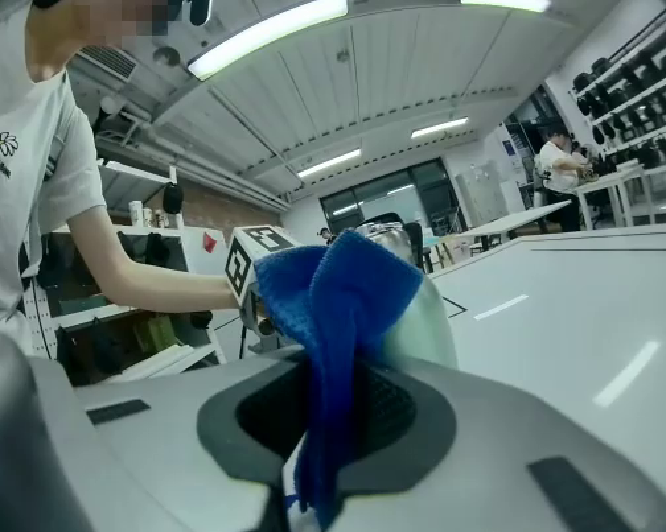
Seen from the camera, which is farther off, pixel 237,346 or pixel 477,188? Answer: pixel 477,188
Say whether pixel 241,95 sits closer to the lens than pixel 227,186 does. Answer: yes
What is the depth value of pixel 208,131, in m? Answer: 1.90m
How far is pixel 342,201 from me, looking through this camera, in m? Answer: 4.44m
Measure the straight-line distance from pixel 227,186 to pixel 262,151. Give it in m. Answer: 0.79m
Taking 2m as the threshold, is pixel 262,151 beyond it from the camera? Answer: yes
